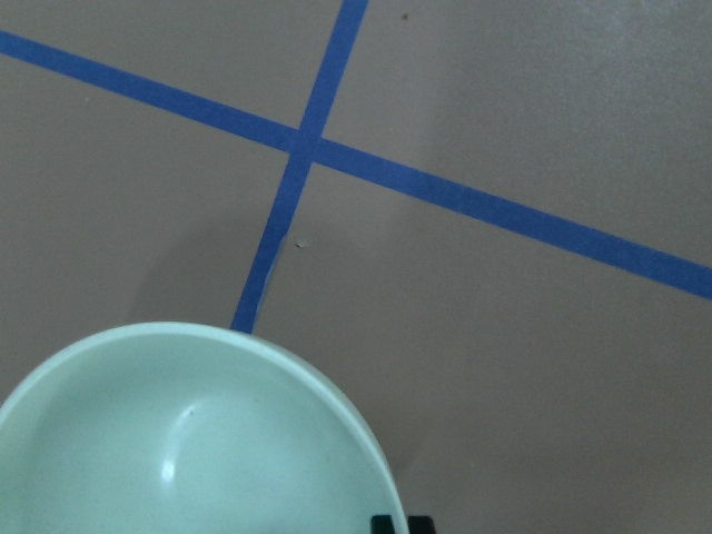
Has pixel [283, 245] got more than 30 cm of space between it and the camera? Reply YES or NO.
NO.
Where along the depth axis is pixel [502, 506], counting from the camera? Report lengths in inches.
7.5 in.
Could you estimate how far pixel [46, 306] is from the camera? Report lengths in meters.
0.235 m.
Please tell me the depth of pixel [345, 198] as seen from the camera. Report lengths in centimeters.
20.1 cm.
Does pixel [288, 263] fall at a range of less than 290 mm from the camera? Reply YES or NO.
YES.
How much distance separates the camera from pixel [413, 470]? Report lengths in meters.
0.198 m.
